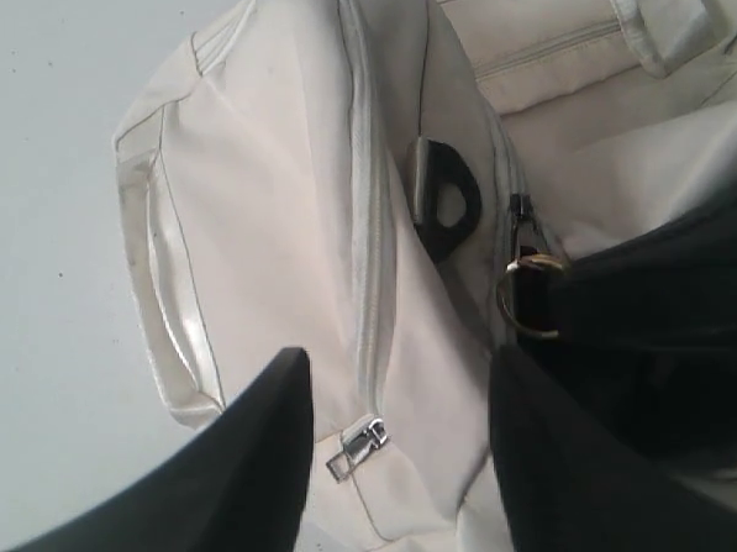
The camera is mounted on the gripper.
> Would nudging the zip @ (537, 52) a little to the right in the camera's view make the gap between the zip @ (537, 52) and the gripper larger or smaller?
larger
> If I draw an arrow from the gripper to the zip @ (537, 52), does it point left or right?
right
